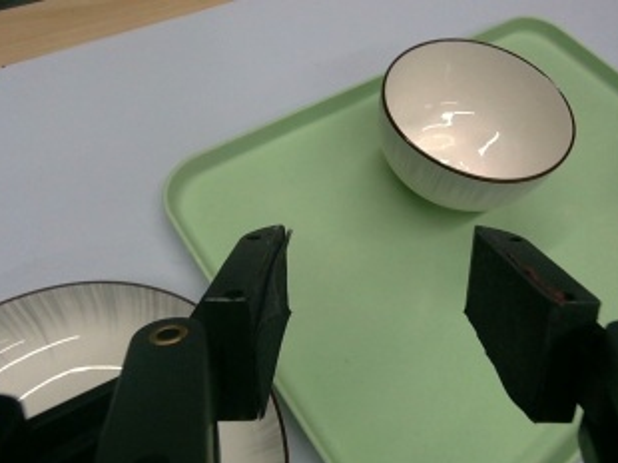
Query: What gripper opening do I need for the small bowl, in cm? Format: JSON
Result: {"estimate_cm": 11.2}
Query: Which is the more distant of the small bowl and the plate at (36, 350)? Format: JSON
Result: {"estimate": "small bowl"}
